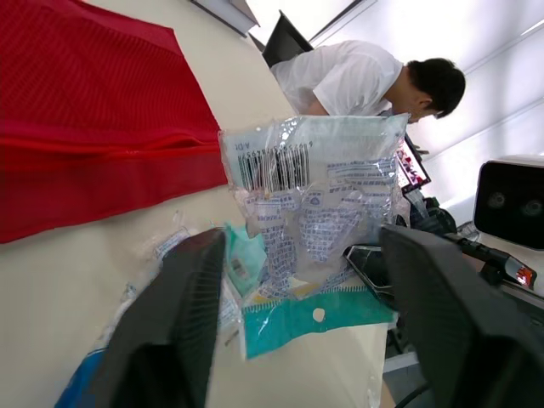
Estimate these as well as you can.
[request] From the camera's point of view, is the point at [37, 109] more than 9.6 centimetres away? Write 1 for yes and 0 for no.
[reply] 1
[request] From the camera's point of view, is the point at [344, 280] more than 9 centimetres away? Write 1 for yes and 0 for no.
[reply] 1
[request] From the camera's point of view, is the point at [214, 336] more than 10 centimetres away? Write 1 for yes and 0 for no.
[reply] 0
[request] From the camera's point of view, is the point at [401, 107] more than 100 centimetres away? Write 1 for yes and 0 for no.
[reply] 1
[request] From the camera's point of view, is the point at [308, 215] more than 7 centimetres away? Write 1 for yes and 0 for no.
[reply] 1
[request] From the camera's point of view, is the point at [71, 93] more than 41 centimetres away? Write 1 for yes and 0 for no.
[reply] 0
